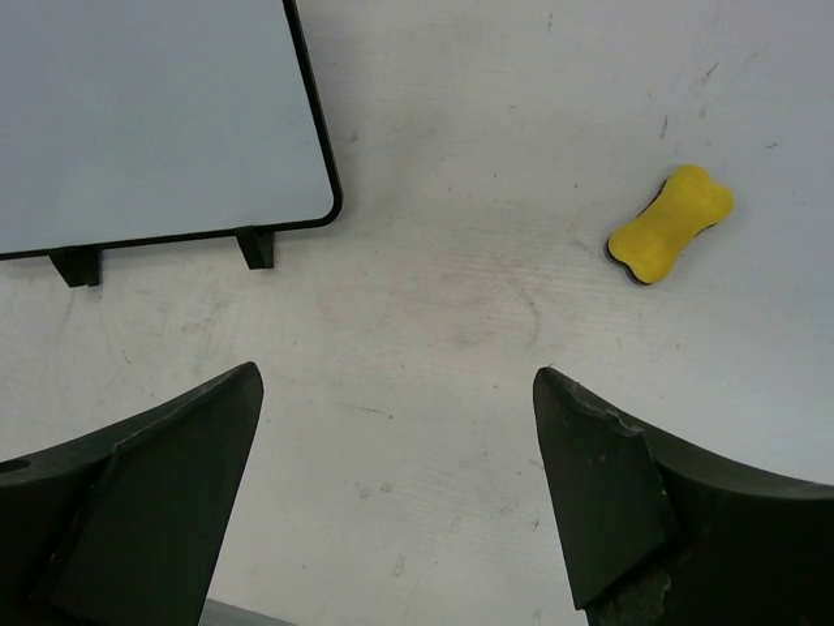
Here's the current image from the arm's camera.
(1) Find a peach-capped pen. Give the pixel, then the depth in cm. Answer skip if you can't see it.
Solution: skip
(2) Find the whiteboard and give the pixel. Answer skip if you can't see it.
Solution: [143, 118]
